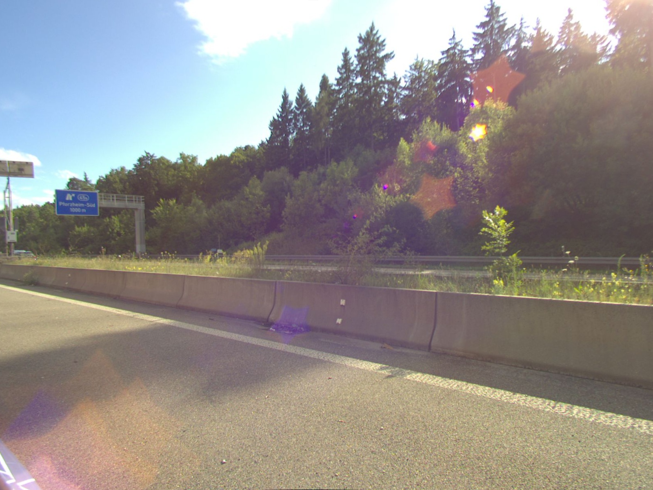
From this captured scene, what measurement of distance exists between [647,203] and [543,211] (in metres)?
4.52

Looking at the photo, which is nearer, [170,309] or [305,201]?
[170,309]

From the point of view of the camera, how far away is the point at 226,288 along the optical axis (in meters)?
9.25

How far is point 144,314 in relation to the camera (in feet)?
30.8

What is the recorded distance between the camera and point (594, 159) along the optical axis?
68.9 feet

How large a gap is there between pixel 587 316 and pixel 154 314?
845cm

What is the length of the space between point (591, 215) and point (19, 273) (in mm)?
32893

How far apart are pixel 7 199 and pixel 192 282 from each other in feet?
79.6

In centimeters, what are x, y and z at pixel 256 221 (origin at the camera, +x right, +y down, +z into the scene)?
(-771, -248, 4452)

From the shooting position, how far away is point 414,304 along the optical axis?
245 inches

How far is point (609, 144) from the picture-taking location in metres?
20.6

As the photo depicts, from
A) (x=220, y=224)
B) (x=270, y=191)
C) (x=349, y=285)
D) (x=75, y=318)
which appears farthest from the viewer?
(x=270, y=191)

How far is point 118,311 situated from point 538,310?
30.3 feet

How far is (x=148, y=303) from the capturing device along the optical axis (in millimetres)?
11298

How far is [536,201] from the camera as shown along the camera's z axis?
75.7ft

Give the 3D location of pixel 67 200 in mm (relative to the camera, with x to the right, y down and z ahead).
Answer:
(-31529, -5314, 48754)

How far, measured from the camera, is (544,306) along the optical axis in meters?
5.06

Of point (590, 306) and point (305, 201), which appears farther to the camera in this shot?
point (305, 201)

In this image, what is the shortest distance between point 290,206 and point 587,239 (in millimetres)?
26094

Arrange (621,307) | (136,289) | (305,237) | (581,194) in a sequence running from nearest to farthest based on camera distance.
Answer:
(621,307)
(136,289)
(581,194)
(305,237)

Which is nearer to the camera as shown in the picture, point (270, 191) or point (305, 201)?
point (305, 201)

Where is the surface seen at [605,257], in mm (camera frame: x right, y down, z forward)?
(15284, 673, 22779)

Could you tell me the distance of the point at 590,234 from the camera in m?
24.3
